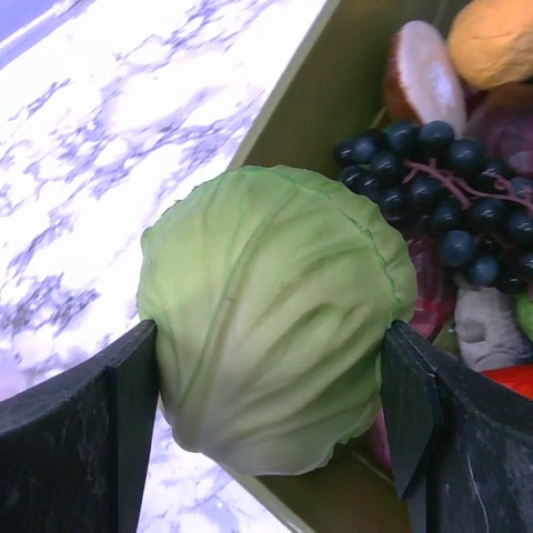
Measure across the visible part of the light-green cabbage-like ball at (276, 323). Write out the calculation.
Actual size ~ 8.9 cm
Edge pixels: (276, 166), (276, 474)
Apparent size = 474 - 166 = 308 px
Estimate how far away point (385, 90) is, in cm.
27.8
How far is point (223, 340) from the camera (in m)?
0.124
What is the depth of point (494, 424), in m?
0.068
